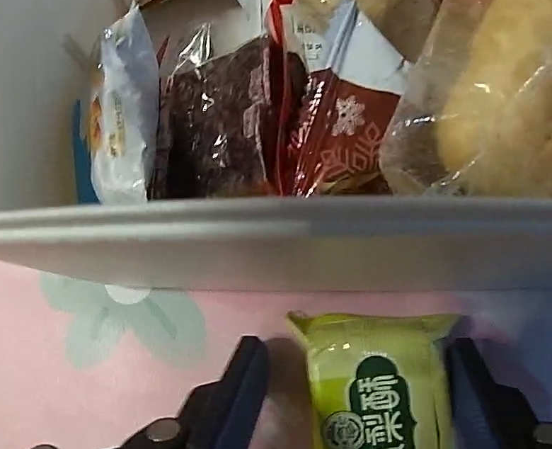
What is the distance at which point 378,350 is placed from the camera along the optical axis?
10.5cm

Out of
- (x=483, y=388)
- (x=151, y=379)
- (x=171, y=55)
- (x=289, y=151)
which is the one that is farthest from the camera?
(x=171, y=55)

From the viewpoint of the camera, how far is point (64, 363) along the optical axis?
0.14 metres

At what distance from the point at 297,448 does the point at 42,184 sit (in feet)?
0.39

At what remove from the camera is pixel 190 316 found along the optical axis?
13.3 cm

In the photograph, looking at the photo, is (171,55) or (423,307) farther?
(171,55)

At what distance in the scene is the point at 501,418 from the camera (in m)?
0.07

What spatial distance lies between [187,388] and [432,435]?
73 millimetres

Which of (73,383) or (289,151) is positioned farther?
(73,383)

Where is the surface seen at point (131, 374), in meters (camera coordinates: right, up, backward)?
(-0.048, -0.047, -0.131)

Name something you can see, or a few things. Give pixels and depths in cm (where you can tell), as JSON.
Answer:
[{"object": "pink cartoon cloth", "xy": [20, 396], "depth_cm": 13.5}, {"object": "white bin", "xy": [354, 256]}]

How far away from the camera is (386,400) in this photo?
0.327 feet

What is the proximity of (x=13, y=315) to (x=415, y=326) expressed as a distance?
144 millimetres

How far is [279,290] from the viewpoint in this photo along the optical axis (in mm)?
124

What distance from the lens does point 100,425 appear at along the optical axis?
12.7cm

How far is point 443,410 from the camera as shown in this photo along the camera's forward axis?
0.10 m

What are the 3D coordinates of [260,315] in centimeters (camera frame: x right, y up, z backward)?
(-0.5, -2.7, -12.9)

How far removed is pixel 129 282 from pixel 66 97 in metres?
0.08
